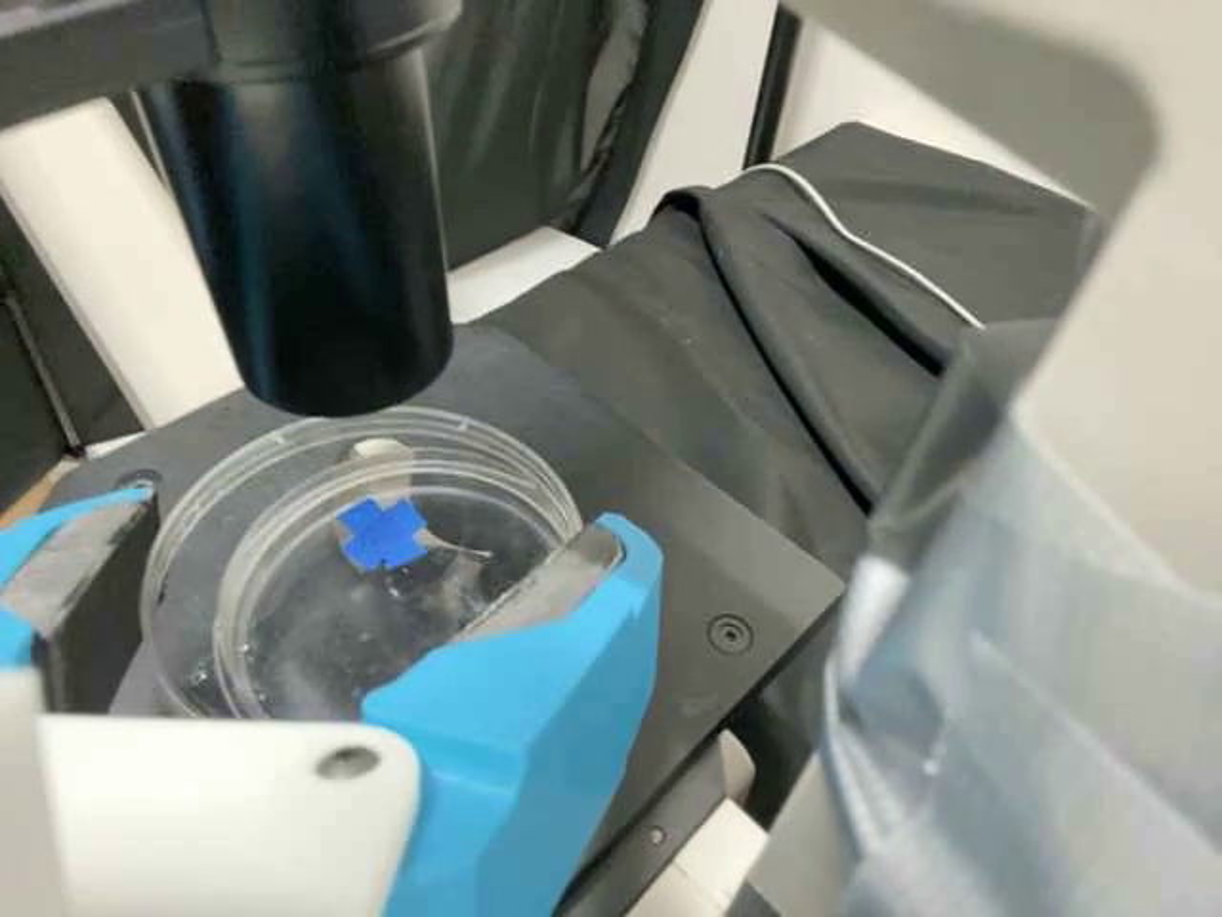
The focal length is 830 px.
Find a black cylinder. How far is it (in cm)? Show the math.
Position in the image: (302, 176)
Endpoints: (199, 257), (437, 223)
Span in the image = sqrt((437 - 199)^2 + (257 - 223)^2) = 240 px
Real span ≈ 4.3 cm
Distance = focal length * real span / span in the image = 830 * 4.3 / 240 = 14.9 cm
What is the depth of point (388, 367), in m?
0.17
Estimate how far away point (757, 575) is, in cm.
24.6
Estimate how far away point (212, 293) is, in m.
0.16
